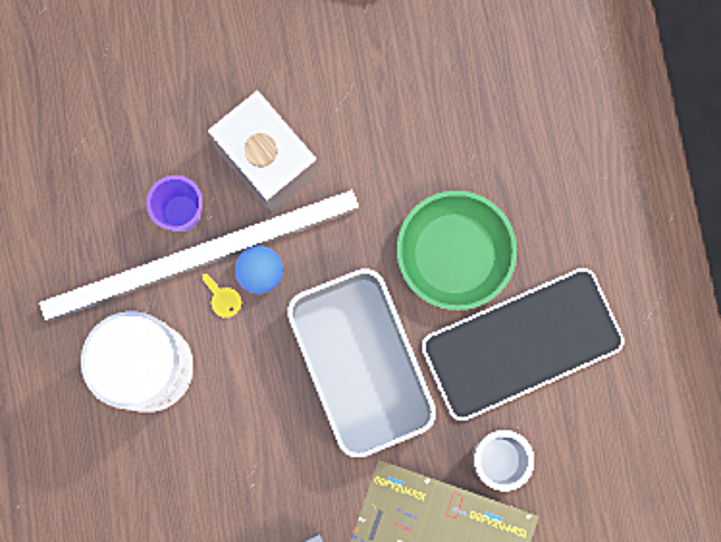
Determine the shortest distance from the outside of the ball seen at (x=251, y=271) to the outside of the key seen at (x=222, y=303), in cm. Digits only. 1.1
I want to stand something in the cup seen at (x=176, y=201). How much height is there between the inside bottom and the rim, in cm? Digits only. 4.6
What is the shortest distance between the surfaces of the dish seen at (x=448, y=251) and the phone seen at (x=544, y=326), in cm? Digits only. 0.9
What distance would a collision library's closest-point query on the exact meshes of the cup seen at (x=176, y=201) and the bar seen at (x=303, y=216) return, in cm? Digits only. 1.6
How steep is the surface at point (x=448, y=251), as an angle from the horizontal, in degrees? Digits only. 0
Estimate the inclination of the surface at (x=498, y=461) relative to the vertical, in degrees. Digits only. 90
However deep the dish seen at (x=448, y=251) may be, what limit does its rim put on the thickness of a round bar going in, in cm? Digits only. 9.3
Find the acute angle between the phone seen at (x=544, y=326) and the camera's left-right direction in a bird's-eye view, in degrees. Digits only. 24
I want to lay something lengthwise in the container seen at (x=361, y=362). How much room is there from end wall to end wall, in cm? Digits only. 13.4
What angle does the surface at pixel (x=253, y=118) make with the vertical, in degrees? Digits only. 90
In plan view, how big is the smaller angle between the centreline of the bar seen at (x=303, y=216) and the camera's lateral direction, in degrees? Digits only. 20
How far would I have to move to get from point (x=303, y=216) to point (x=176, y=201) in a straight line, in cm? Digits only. 11.1
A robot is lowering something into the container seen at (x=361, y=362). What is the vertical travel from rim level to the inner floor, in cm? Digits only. 4.6
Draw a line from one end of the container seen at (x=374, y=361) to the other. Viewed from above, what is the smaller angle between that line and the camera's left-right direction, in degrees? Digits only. 68
